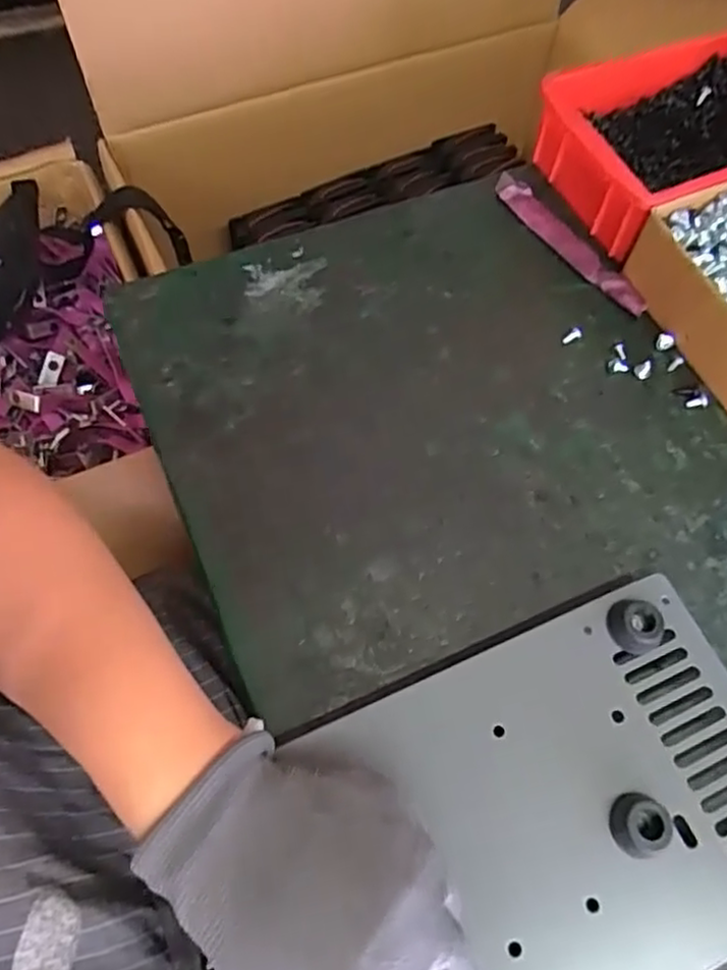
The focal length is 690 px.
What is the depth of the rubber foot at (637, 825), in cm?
29.4
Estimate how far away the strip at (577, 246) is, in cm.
47.7
